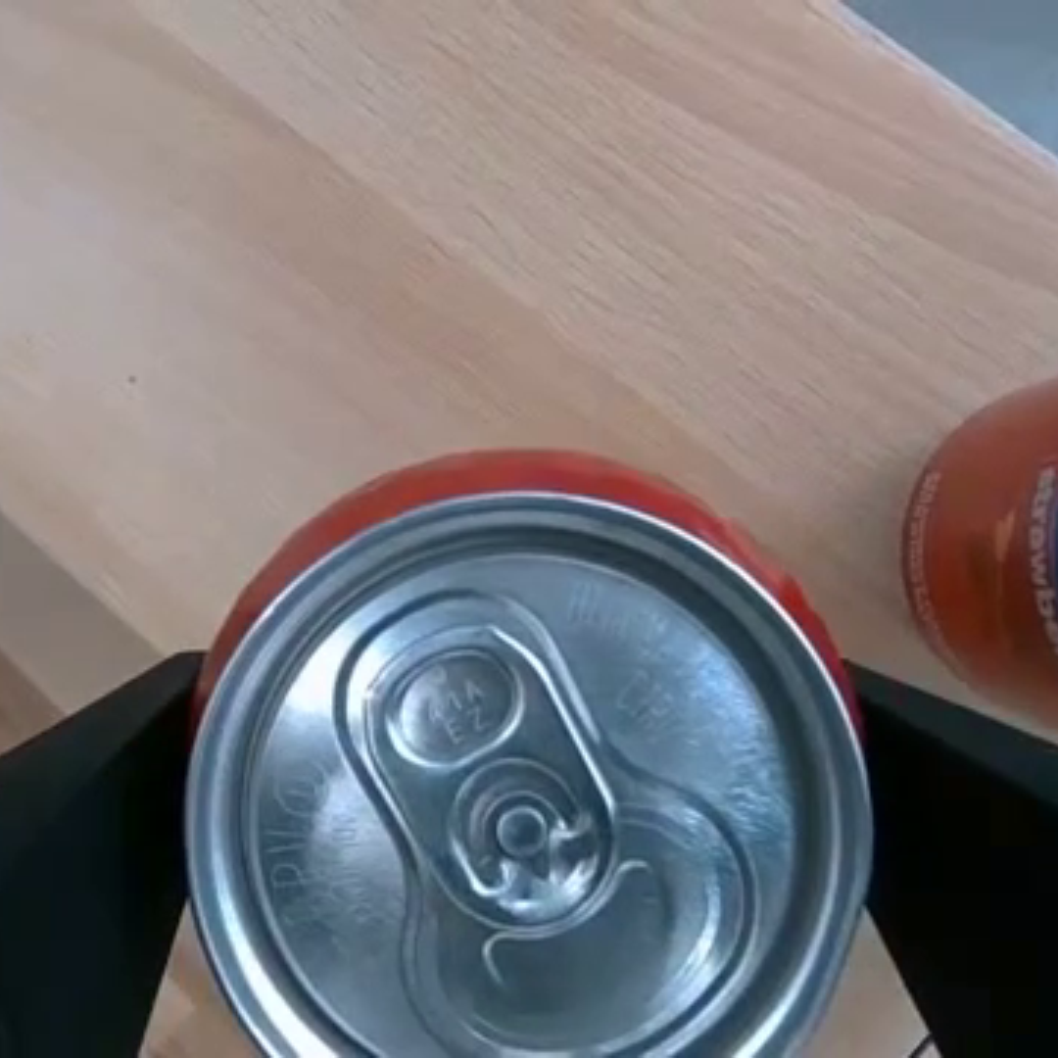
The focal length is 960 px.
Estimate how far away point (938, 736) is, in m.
0.082
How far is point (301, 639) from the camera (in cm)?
7.3
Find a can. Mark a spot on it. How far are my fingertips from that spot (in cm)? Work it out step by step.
Where the fingertips would meet: at (538, 692), depth ≈ 10.9 cm
Can: at (527, 797), depth ≈ 7.1 cm
Forward = object depth − fingertip depth = 7.1 − 10.9 = -3.8 cm
Right of the fingertips ≈ -0.4 cm
Down from the fingertips ≈ 0.2 cm
Straight-line distance = √(forward² + right² + down²) = √((-3.8)² + (-0.4)² + 0.2²) = 3.8 cm
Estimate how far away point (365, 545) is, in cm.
7.2
